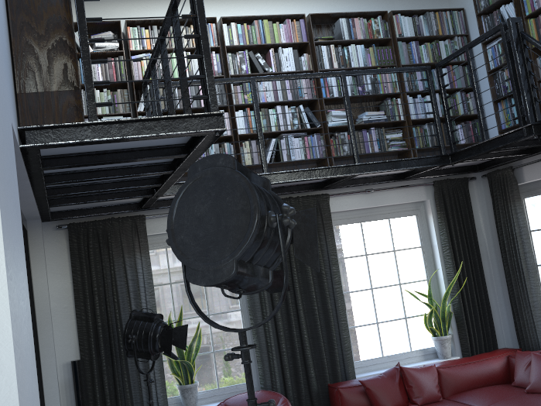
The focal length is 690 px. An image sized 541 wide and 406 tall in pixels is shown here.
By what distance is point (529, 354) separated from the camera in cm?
624

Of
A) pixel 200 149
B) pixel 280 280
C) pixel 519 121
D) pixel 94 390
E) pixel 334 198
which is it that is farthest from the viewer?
pixel 334 198

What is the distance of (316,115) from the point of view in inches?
264

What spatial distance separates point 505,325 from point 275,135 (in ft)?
10.2

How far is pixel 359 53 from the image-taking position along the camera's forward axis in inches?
269

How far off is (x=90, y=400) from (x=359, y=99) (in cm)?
378

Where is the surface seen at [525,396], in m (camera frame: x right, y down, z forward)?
(2.12, 1.61, 5.82)

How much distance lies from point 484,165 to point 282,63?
2.39m

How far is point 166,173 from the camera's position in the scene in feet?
14.5

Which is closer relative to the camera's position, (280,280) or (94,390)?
(280,280)

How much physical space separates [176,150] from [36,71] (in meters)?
0.95

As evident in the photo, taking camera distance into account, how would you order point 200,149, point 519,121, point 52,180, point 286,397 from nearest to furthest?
1. point 200,149
2. point 52,180
3. point 519,121
4. point 286,397

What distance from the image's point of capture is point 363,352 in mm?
6862

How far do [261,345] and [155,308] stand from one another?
3.38 ft

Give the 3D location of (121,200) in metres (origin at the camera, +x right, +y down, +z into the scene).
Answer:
(-1.29, -0.02, 5.90)

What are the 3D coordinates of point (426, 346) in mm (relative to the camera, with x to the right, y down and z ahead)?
(1589, 1459, 7069)

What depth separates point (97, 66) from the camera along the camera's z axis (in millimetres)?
6060

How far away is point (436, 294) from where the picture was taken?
716 centimetres

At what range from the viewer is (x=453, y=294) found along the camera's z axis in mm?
6991

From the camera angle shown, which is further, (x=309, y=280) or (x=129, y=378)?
(x=309, y=280)

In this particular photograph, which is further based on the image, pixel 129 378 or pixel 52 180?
pixel 129 378

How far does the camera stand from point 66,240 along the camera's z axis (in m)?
6.05

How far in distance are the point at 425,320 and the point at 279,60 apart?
299cm
